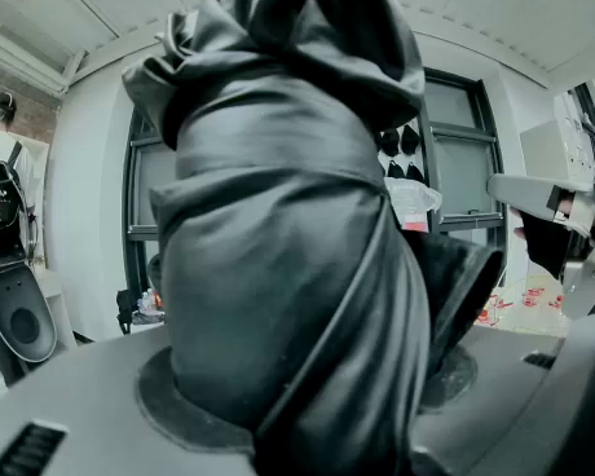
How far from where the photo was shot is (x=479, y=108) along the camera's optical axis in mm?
1232

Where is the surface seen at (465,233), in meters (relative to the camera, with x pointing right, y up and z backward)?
(1.620, -0.002, -1.515)

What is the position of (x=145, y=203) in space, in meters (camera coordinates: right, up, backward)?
(-1.320, 0.258, -1.459)

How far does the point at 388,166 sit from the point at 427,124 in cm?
50.2

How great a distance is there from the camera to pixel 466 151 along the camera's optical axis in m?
1.247

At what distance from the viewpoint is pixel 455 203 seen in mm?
1301

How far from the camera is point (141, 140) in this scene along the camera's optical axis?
134.8 cm

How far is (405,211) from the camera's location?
2.517ft

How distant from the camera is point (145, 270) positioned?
1688 mm

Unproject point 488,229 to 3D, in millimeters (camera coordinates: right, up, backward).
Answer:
(1843, 22, -1398)

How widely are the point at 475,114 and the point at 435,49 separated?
0.839 meters

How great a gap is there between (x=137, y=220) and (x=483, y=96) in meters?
3.540

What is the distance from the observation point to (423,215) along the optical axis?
0.784 meters

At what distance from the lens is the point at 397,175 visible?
1290 mm

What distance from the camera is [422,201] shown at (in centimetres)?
76.8
